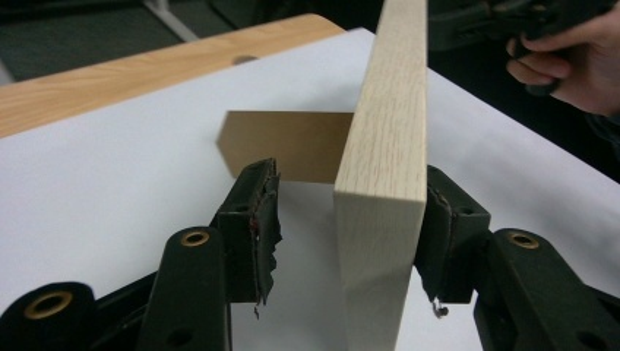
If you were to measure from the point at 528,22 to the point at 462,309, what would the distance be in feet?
0.745

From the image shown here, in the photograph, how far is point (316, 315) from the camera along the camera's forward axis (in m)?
0.235

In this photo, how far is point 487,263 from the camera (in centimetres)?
6.8

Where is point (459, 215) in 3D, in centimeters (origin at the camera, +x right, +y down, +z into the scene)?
(3.3, 0.9, 7.0)

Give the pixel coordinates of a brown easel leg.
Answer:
(282, 146)

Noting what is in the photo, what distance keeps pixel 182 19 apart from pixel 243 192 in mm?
1857

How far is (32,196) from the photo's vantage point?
0.792 feet

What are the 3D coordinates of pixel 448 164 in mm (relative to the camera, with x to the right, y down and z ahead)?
(168, -14, 387)

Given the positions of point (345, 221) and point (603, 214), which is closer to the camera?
point (345, 221)

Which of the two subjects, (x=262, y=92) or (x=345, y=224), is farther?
(x=262, y=92)

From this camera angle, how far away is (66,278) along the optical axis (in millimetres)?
211

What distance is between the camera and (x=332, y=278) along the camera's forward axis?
256 millimetres

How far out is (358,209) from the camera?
7.2cm

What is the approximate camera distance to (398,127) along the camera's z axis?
83 mm

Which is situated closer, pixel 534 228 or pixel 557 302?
pixel 557 302

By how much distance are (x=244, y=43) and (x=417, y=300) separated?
433 mm

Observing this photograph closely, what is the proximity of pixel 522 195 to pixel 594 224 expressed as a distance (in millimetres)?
90

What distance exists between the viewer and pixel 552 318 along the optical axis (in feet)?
0.157
